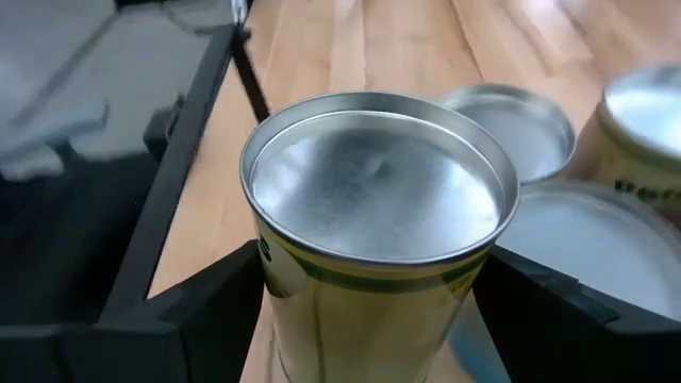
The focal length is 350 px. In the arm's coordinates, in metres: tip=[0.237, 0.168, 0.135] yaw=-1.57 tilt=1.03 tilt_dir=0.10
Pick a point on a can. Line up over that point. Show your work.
Can: pixel (379, 230)
Going straight down, the gripper lands at: (371, 252)
Gap right in the image ~ 0.004 m
Gap up in the image ~ -0.010 m (measured in the arm's xy plane; from this camera angle, the point appears above the landing spot)
Image right, in the arm's axes = (cos(yaw), sin(yaw)) = (cos(-1.57), sin(-1.57)) = (0.001, -1.000)
Image up, in the arm's axes = (-sin(yaw), cos(yaw)) = (1.000, 0.001)
Move = gap right * image right + gap up * image up = 0.004 * (0.001, -1.000) + (-0.010) * (1.000, 0.001) = (-0.010, -0.004) m
Goal = tip + move = (0.237, 0.168) + (-0.010, -0.004) = (0.227, 0.164) m
Distance to move = sqrt((-0.010)**2 + (-0.004)**2) = 0.011 m
Lined up before moving (within 0.02 m)? 0.011 < 0.02, so yes
